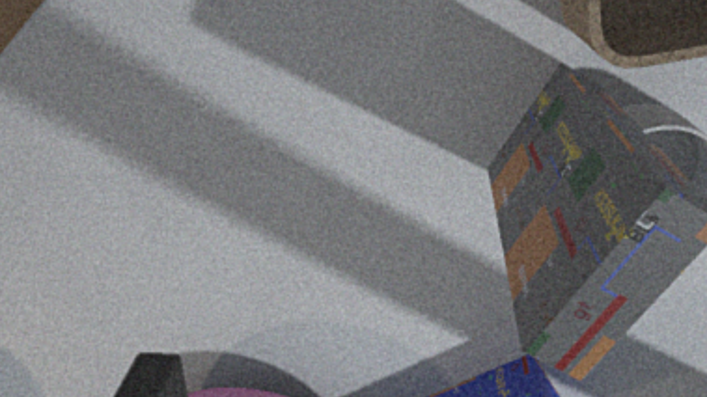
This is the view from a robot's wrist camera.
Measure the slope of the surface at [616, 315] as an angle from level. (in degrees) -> 0
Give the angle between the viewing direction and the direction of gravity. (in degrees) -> 26
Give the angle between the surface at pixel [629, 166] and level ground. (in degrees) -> 90
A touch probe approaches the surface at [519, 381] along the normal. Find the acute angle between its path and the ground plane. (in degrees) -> 0
